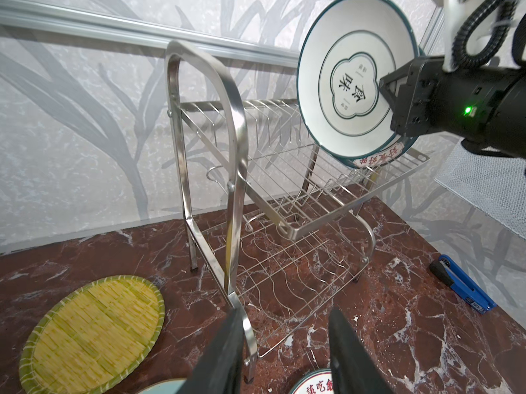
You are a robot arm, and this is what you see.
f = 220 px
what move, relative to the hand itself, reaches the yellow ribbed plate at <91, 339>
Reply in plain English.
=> Looks like 31.4 centimetres left, 26.4 centimetres down and 16.2 centimetres forward.
